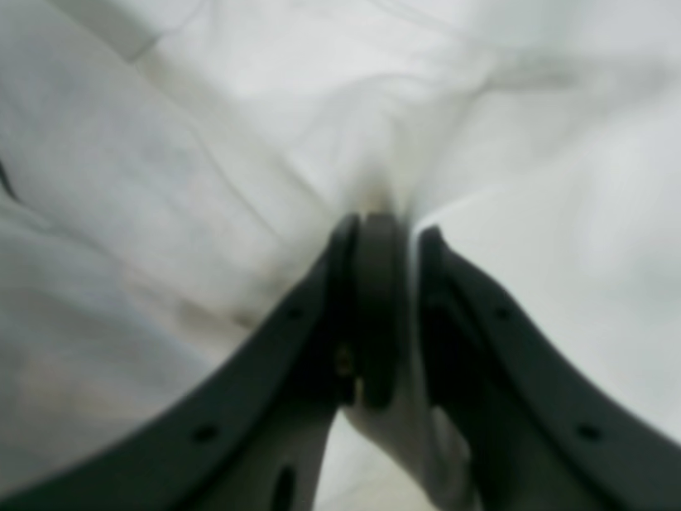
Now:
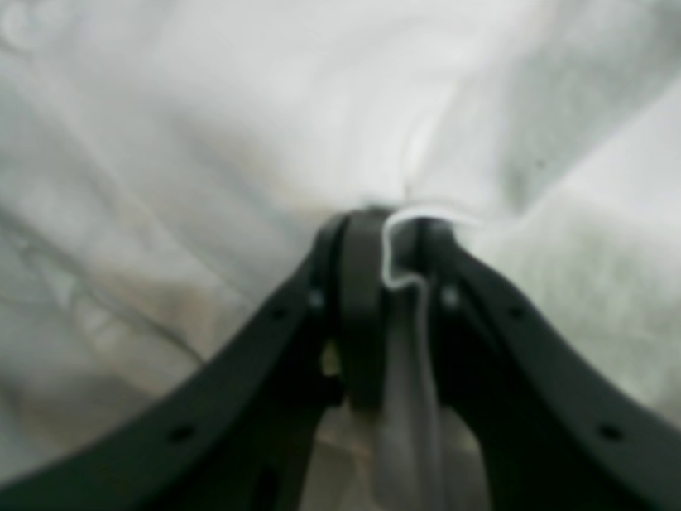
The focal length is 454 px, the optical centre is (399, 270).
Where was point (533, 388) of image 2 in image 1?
on the gripper
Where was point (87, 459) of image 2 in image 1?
on the gripper
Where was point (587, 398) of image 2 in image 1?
on the gripper
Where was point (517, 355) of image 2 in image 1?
on the gripper
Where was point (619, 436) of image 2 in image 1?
on the gripper
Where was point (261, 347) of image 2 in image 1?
on the gripper
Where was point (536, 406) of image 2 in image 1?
on the gripper
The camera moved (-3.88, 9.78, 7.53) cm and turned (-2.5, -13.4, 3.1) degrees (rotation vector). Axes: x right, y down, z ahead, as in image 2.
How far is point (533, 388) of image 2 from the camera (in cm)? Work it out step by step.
In image 1: it moves with the camera, so can't triangulate
Depth by eye: about 6.6 cm
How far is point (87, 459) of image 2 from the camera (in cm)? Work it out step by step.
In image 1: it moves with the camera, so can't triangulate
Depth by eye: about 5.2 cm
